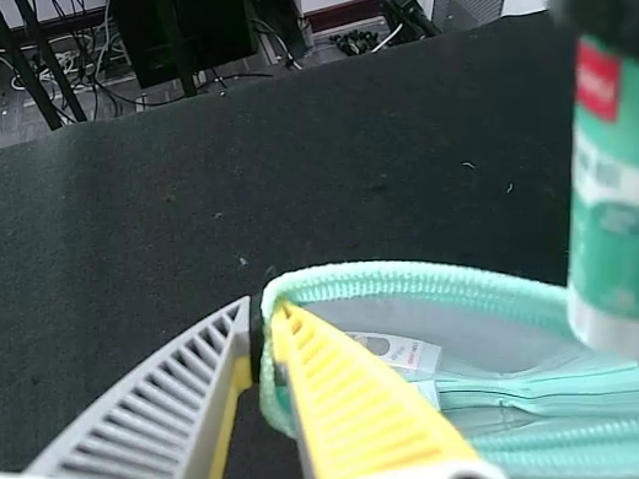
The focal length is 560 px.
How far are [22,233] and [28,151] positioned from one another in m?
0.07

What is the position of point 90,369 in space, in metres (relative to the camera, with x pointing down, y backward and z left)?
(0.068, -0.290, 0.120)

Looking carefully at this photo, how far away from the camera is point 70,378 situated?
0.29m

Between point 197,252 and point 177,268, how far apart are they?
14 mm

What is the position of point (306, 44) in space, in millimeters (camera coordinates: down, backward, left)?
(-599, -1707, 40)

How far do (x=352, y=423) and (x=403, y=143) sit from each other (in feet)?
0.92

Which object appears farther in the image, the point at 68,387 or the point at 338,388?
the point at 68,387

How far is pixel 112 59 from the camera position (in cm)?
176.7

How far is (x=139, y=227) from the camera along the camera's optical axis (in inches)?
12.97

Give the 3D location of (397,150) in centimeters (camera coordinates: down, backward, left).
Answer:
(-5.6, -35.2, -4.9)

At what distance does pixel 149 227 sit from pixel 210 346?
226mm

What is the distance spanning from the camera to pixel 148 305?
0.31m

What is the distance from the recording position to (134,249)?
322 millimetres

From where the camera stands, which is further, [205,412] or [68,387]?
[68,387]

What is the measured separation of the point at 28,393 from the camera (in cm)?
28.4

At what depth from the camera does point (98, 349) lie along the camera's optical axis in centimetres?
29.5

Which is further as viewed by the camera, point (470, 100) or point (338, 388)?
point (470, 100)

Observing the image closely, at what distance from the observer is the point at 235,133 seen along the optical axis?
1.194 ft

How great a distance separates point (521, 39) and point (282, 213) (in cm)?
21.3

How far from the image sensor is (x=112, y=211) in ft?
1.10

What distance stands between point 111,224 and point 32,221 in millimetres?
50
